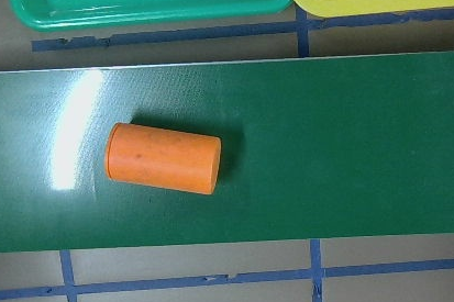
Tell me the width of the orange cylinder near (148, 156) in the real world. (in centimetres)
4.4
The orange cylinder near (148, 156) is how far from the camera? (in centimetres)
38.9
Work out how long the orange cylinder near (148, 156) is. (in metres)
0.087
